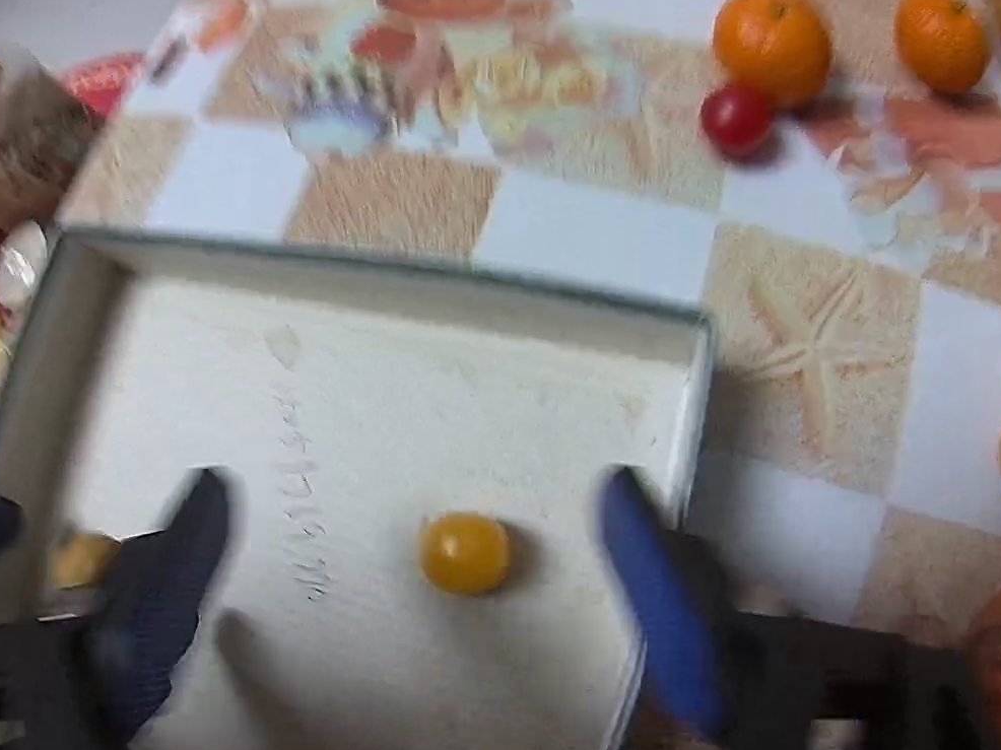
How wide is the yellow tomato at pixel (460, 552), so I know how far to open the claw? 21 millimeters
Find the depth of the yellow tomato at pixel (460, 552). 134 millimeters
